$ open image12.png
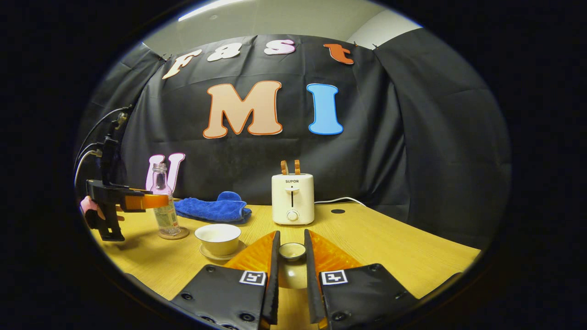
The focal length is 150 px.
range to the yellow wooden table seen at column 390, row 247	8.9 inches
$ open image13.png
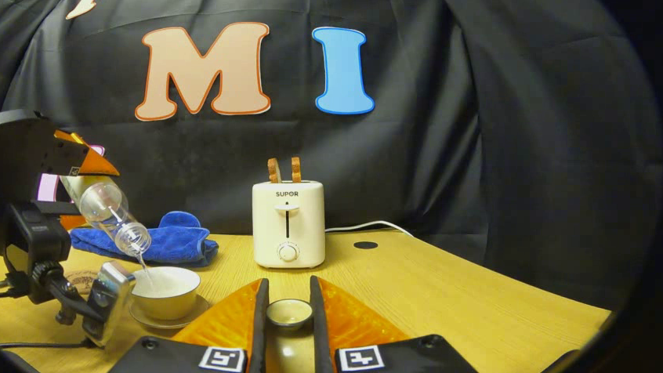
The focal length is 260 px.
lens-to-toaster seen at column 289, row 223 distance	17.0 inches
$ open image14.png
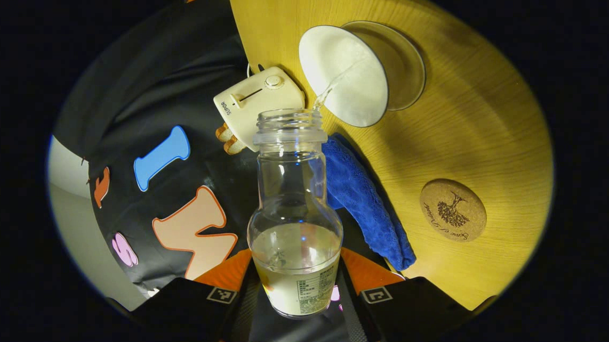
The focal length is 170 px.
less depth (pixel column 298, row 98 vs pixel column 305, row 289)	pixel column 305, row 289
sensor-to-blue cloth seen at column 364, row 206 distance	14.2 inches
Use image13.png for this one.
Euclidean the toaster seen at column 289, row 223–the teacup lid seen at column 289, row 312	12.6 inches
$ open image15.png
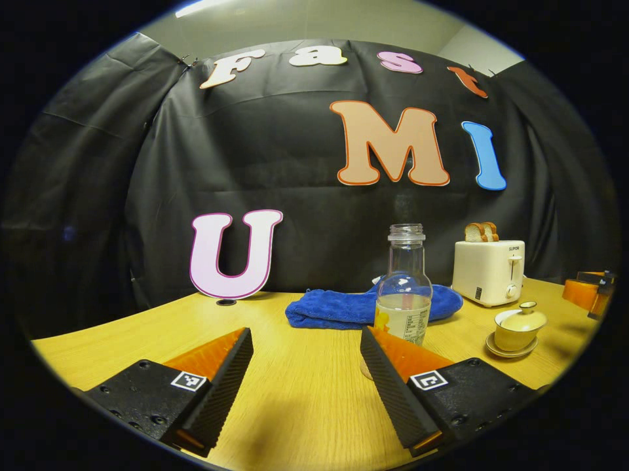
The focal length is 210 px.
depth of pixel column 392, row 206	24.5 inches
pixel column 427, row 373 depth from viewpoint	2.6 inches
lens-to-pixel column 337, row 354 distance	11.1 inches
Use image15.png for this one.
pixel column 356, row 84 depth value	23.1 inches
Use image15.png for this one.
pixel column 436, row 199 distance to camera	23.9 inches
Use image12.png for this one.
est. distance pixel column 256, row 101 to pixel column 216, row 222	24.6 inches
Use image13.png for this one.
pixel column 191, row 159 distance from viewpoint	24.7 inches
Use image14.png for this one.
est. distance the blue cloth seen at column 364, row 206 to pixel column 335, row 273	11.3 inches
